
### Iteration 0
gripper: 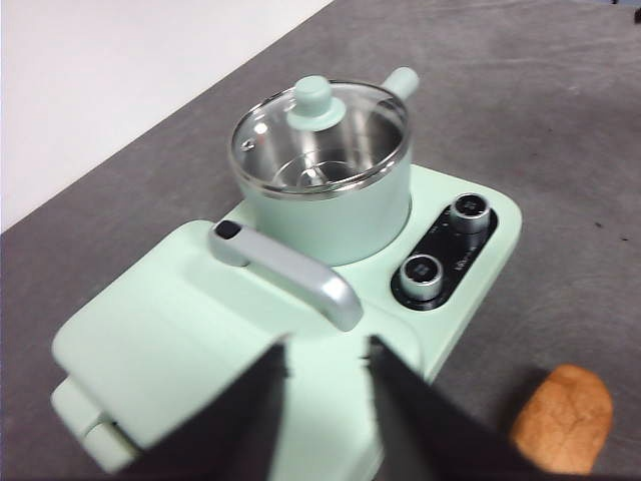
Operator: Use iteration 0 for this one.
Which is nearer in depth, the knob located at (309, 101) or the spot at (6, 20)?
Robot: The knob located at (309, 101)

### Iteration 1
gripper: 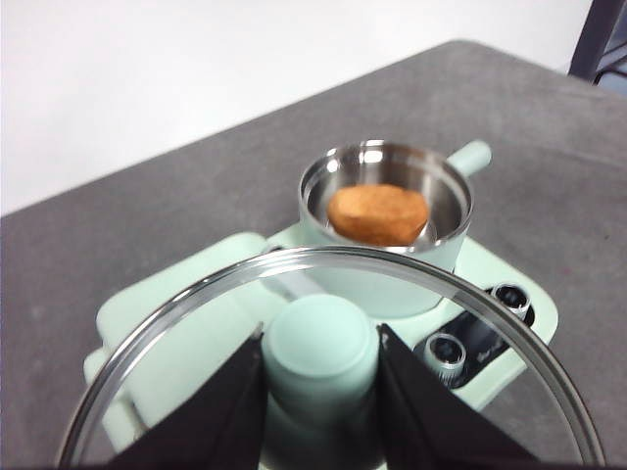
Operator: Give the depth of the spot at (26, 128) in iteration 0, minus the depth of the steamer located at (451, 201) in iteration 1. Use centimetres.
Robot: 16.1 cm

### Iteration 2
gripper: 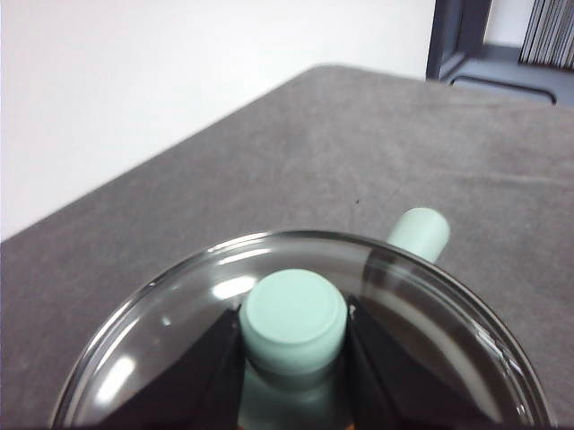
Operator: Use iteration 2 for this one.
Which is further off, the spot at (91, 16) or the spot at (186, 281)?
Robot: The spot at (91, 16)
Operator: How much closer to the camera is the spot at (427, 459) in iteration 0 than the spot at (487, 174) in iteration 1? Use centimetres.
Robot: 58.3 cm
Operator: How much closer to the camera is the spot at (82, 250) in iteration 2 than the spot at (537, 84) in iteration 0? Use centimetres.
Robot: 21.6 cm
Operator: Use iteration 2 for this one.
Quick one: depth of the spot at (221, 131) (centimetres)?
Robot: 61.2 cm
